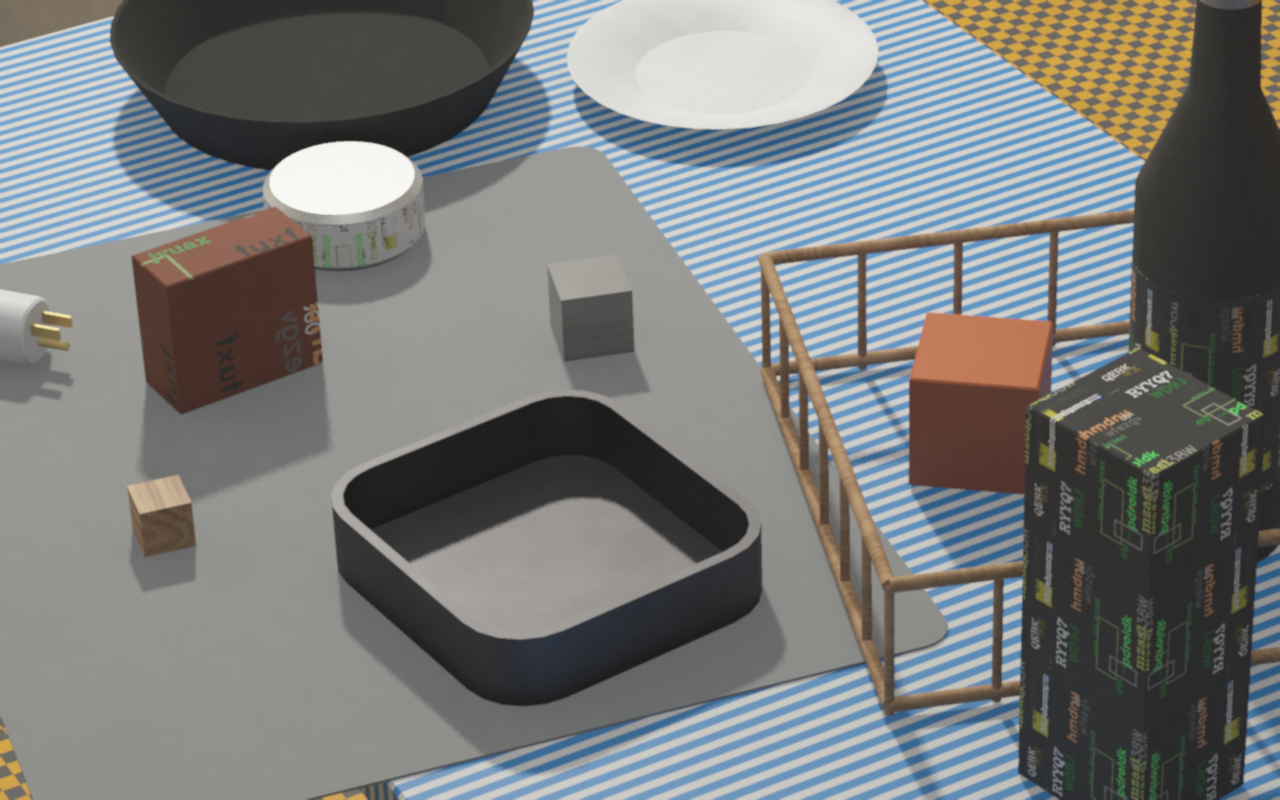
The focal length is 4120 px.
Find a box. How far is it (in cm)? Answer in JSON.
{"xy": [227, 309], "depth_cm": 205.1}
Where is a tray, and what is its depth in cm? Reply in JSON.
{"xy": [547, 546], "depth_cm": 195.3}
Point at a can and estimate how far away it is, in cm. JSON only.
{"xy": [350, 202], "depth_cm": 216.8}
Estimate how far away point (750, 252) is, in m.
2.183
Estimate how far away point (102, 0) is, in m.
3.474
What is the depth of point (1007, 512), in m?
1.972
